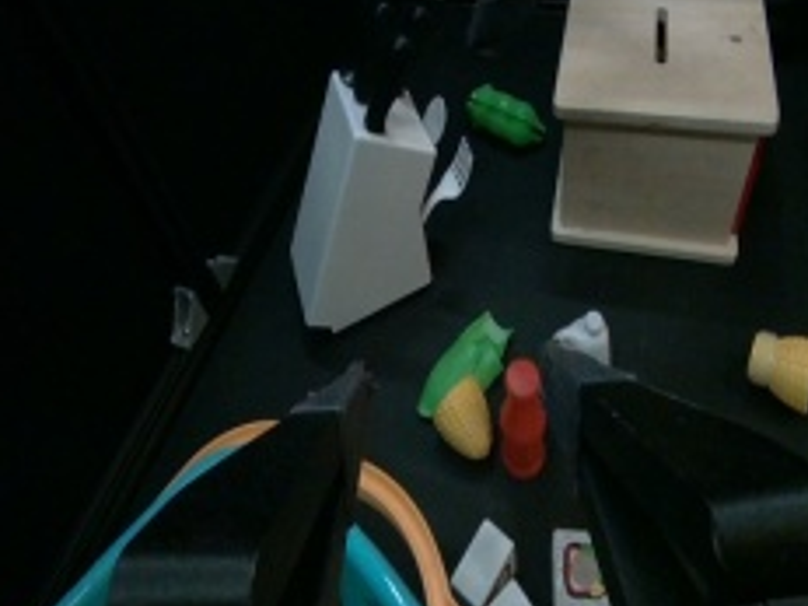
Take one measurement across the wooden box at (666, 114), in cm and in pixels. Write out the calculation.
Actual size ≈ 14.8 cm
Edges: (556, 112), (777, 118)
Size in pixels = √((777 − 556)² + (118 − 112)²) = 221 px
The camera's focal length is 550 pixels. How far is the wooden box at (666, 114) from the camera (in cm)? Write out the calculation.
Distance = focal length × actual size / size in pixels = 550 × 14.8 / 221 = 36.8 cm
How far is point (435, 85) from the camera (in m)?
0.623
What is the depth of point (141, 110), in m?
0.398
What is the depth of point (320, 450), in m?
0.102
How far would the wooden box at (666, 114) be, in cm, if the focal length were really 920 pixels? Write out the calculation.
Distance = focal length × actual size / size in pixels = 920 × 14.8 / 221 = 61.6 cm
